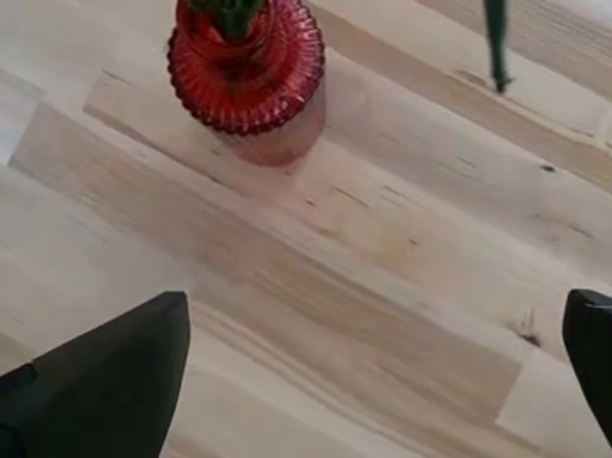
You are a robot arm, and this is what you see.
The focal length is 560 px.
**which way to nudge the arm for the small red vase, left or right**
left

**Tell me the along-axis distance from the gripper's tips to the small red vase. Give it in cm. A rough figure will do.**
roughly 10 cm

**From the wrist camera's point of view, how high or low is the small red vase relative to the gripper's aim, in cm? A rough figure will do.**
up: 3 cm

